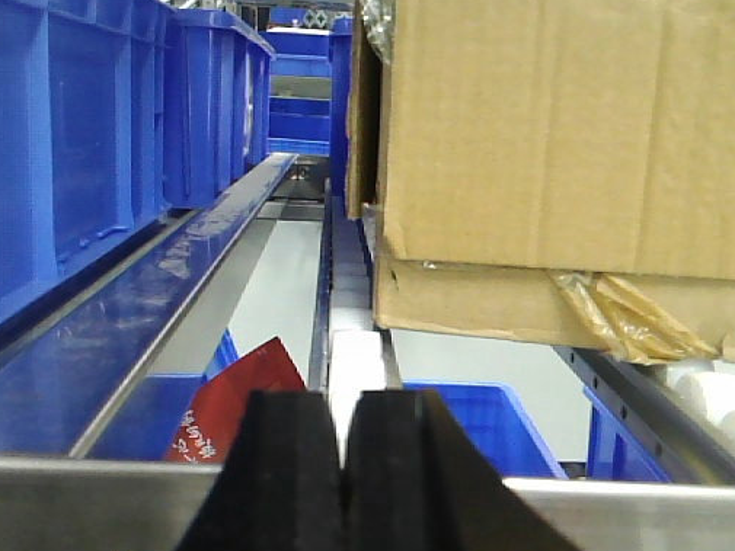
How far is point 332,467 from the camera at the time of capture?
92mm

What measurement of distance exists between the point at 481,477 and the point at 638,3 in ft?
0.826

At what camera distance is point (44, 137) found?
0.315 m

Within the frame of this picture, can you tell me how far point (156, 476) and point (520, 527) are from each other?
10.2cm

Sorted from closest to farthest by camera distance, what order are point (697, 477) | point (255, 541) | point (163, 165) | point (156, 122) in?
point (255, 541) < point (697, 477) < point (156, 122) < point (163, 165)

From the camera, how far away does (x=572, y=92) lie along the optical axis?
0.957ft

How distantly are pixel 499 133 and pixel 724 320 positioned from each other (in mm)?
123

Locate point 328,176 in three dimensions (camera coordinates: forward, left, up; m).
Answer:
(1.022, 0.055, 0.142)

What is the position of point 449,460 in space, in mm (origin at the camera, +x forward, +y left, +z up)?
(92, -10, -23)

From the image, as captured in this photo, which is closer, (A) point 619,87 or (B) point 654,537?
(B) point 654,537

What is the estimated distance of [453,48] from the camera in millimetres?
291

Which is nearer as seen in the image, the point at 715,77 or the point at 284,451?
the point at 284,451

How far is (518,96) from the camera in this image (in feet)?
0.962

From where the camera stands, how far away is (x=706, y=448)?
0.886ft

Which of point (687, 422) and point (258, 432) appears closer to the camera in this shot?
point (258, 432)

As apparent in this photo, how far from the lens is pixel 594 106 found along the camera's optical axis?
29.2 cm

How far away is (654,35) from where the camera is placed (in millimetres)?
285

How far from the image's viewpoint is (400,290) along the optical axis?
324mm

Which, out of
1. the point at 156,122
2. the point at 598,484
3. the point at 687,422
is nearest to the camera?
the point at 598,484

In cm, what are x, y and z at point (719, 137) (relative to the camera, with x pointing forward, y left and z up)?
(29.1, -13.9, 5.5)

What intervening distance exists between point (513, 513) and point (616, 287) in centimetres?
24.5

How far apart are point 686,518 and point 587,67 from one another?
182mm

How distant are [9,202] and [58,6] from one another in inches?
3.89
